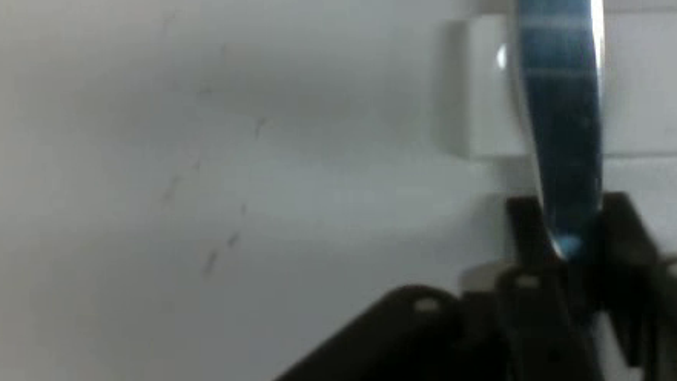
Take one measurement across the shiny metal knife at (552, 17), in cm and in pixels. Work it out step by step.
True size ≈ 1.6 cm
Endpoints: (516, 17), (602, 17)
Apparent size = 602 - 516 = 86 px
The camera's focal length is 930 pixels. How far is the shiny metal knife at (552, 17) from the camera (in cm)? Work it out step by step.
Distance = focal length * true size / apparent size = 930 * 1.6 / 86 = 17.3 cm
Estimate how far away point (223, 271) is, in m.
0.22
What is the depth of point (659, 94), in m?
0.19
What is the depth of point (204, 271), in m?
0.22
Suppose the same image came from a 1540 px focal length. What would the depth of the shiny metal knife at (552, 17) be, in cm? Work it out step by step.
Distance = focal length * true size / apparent size = 1540 * 1.6 / 86 = 28.7 cm
